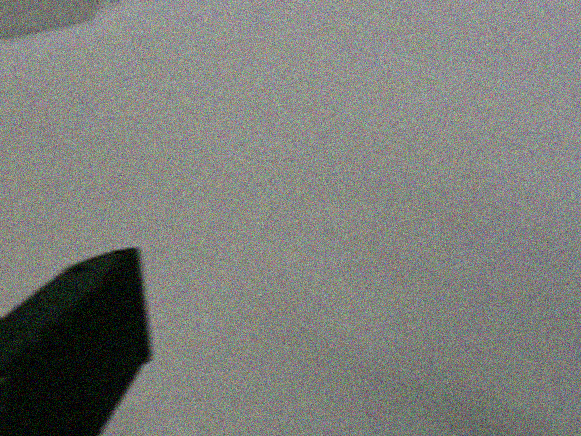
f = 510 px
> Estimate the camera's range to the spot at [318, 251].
0.17 m
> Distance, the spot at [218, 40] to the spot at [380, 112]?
0.11 m
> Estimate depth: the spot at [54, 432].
0.07 m
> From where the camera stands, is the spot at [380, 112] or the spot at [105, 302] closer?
the spot at [105, 302]
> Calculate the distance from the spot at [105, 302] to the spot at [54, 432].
0.02 m
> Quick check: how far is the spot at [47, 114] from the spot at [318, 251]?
0.17 m
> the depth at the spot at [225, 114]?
0.24 m
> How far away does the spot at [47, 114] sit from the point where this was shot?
0.26 m
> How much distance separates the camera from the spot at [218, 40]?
0.28 m
